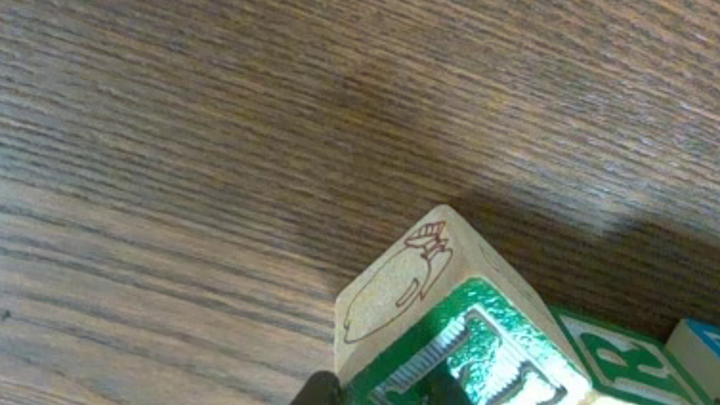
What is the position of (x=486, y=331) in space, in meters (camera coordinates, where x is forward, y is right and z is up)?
(0.094, 0.019, -0.019)

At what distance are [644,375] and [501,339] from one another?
0.035m

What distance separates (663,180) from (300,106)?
0.234 feet

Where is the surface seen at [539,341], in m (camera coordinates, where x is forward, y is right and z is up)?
(0.094, 0.027, -0.021)

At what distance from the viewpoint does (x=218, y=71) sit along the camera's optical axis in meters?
0.108

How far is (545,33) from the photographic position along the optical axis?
0.108 m

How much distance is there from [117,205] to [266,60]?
0.039 meters

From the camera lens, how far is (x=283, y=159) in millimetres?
114

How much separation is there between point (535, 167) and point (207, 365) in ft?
0.251

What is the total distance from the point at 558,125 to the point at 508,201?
1.7cm

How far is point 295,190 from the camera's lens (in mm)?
116

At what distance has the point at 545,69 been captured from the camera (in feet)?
0.362

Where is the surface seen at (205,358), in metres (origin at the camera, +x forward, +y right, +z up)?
(0.127, -0.031, -0.031)

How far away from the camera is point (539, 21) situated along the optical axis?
0.352 feet

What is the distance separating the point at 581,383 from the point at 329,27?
0.071m

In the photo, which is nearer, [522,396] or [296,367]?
[522,396]

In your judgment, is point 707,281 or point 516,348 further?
point 707,281

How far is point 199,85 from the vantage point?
109mm

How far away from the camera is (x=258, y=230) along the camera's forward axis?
0.389ft

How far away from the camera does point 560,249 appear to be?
122mm
